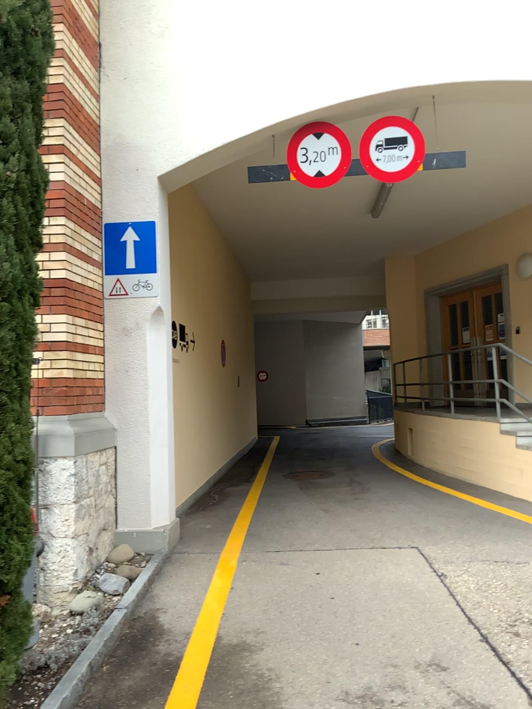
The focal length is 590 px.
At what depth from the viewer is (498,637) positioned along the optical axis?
3379 millimetres

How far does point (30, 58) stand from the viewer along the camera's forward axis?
274cm

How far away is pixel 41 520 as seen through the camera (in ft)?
13.9

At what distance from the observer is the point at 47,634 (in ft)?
11.4

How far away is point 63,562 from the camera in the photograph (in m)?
4.32

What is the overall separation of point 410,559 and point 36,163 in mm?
3869

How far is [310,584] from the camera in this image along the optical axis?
4234 mm

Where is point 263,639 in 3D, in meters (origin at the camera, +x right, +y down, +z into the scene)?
(-0.01, 1.73, 3.46)

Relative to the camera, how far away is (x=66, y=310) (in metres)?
4.59

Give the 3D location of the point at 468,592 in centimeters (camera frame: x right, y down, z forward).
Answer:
(138, 167, 400)

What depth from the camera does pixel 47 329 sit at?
14.7 ft

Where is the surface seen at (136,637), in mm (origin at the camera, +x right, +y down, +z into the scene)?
(-786, 1768, 3578)

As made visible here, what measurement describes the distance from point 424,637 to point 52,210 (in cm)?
391

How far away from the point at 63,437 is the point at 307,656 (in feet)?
7.55

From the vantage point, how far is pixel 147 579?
4.43m
